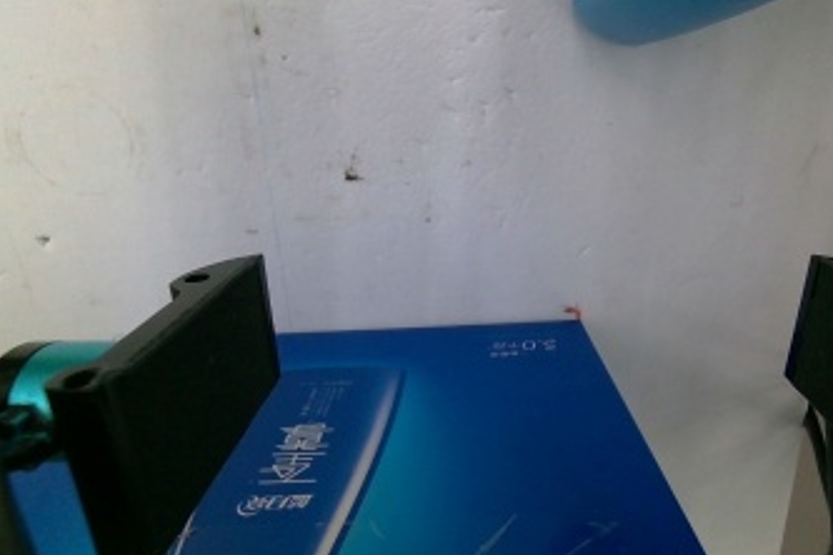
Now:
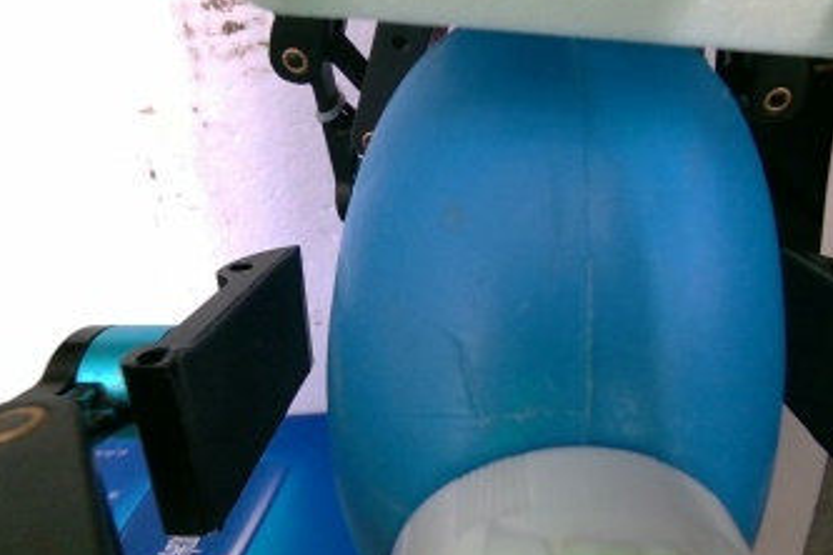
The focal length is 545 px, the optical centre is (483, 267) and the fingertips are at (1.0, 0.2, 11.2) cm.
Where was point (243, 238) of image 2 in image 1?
[352, 115]
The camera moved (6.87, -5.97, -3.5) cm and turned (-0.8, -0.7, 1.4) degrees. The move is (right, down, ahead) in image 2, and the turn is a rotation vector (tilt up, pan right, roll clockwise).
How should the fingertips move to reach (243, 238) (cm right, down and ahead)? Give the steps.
Same point in image 1: (352, 115)
Lens distortion: small
Corrected for the turn = (352, 115) rotated by (0.8, 0.7, -1.4) degrees = (355, 110)
Disparity in y = 110 - 238 = -128 px
Pixels from centre = 110 - 267 = -157 px
Depth = (focal length * move down - pixels from centre * move ahead) / disparity = (545 * (-5.97) - (-157) * (-3.5)) / (-128) = (-3253.65 - 549.5) / (-128) = -3803.15 / (-128) = 29.7 cm
Right of the camera = (x - centre x) * depth / focal length = (243 - 483) * 29.7 / 545 = -13.1 cm
Down from the camera = (y - centre y) * depth / focal length = (238 - 267) * 29.7 / 545 = -1.6 cm
Offset = (right, down, depth) - fingertips = (-13.1, -1.6, 29.7) - (1.0, 0.2, 11.2) = (-14.1, -1.8, 18.5) cm
Is that point where the fingertips would close? no
